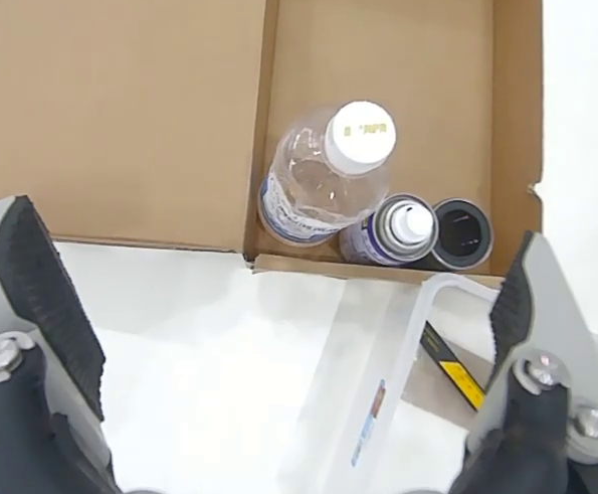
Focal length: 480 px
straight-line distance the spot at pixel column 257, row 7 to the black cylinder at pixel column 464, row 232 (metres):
0.221
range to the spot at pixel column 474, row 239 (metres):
0.340
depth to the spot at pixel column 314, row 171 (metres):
0.239
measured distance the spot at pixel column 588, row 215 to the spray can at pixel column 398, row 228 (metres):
0.249
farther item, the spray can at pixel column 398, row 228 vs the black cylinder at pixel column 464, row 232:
black cylinder
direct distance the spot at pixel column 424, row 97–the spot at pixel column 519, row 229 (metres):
0.139
